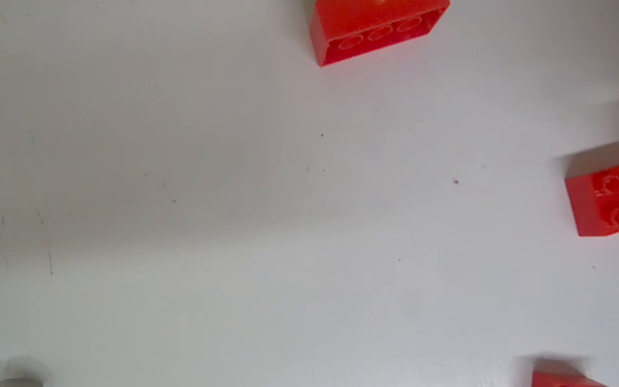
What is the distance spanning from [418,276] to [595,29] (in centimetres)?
16.7

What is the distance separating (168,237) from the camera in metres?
0.232

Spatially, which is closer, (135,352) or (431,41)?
(135,352)

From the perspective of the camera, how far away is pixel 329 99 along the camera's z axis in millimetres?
247

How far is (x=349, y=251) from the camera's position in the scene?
23.9 cm

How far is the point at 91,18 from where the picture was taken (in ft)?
0.788

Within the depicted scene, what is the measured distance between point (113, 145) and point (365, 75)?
0.140 metres

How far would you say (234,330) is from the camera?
0.230m

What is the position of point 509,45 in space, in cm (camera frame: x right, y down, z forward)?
(11.2, -7.7, 25.8)

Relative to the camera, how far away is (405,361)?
0.774 ft

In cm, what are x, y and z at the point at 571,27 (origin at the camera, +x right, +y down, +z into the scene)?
(14.9, -8.7, 26.2)

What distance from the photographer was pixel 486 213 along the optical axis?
0.811 feet

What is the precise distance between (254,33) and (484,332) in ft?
0.646

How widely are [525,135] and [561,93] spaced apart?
32mm

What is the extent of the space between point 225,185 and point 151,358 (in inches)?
3.63

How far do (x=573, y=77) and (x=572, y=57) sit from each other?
0.035 feet

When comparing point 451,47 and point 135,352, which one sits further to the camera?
point 451,47

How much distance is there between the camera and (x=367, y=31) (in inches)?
9.11

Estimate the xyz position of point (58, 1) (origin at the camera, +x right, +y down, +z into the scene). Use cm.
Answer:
(-13.2, -9.4, 24.0)

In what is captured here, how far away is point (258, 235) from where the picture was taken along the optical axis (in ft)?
0.775
